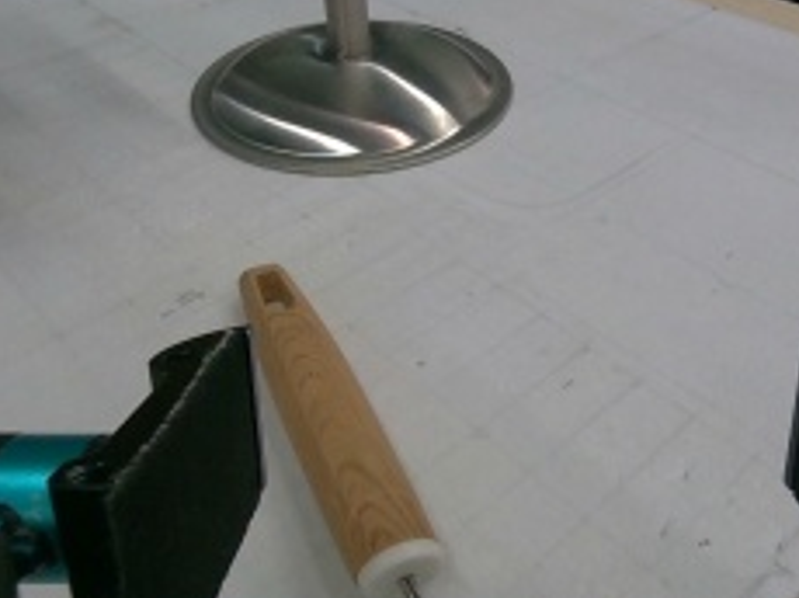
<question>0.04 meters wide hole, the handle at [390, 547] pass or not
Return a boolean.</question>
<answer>true</answer>
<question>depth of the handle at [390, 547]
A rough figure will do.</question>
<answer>16 centimeters or so.</answer>
